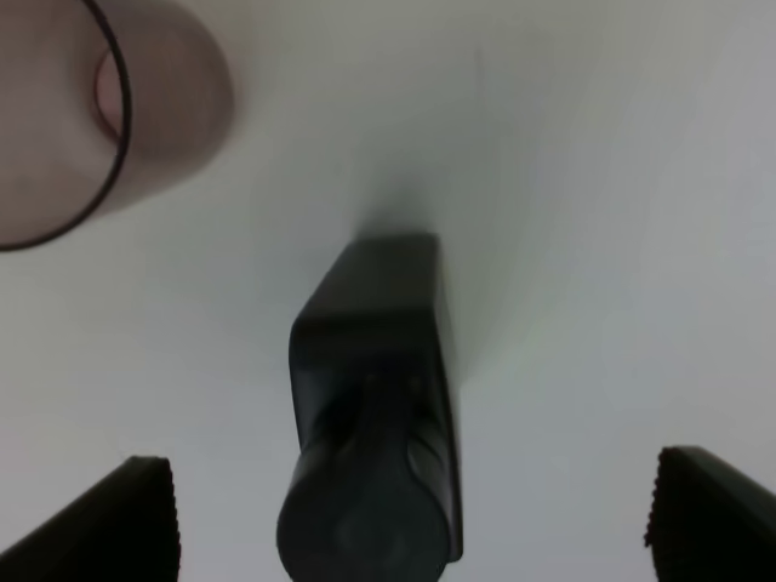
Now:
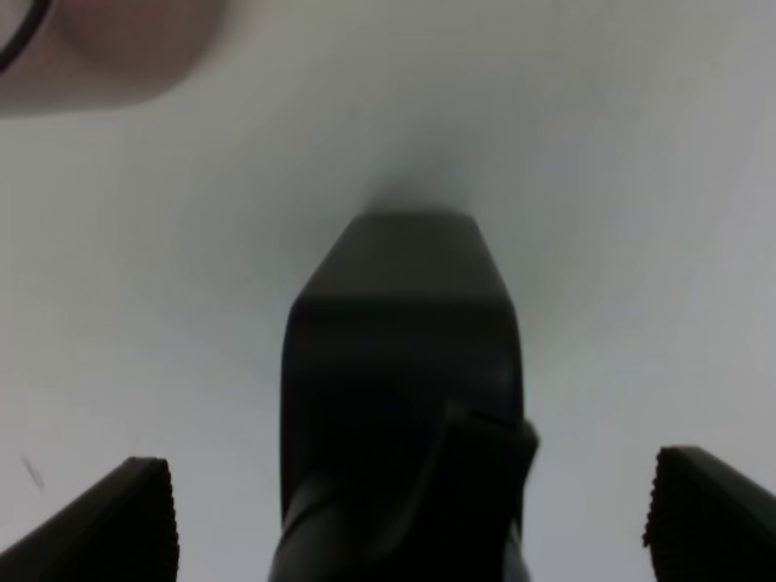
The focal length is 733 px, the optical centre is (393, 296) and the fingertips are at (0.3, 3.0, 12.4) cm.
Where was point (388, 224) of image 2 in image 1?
[371, 248]
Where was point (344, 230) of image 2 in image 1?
[337, 259]
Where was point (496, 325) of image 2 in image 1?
[423, 321]
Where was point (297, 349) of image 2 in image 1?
[298, 355]
